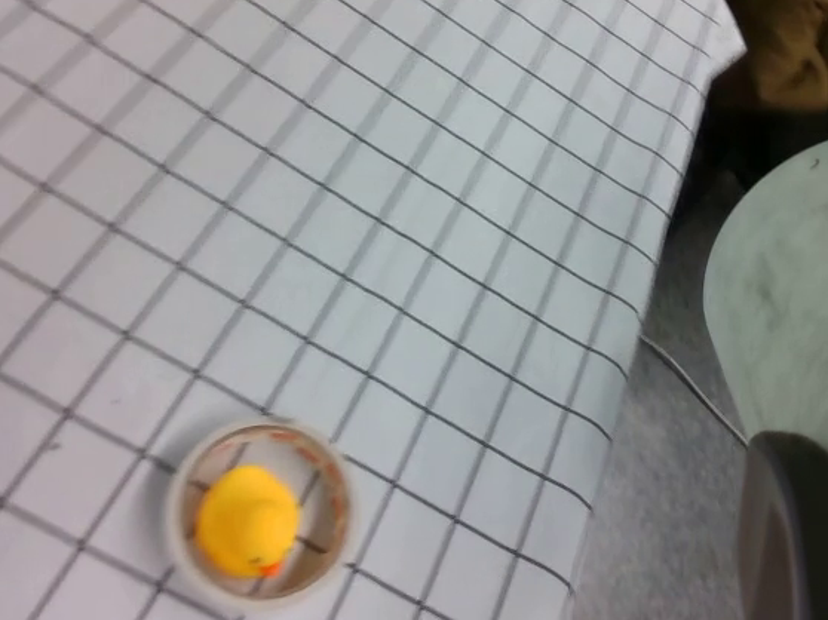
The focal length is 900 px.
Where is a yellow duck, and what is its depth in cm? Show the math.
Location: (248, 515)
Edges: (229, 574), (265, 469)
Apparent span = sqrt((265 - 229)^2 + (574 - 469)^2) = 111 px
Real span: about 4.7 cm
Distance from the camera = focal length * real span / apparent span = 900 * 4.7 / 111 = 38.1 cm
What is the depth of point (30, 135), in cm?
44.3
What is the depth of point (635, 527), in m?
1.316
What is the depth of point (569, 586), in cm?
45.7
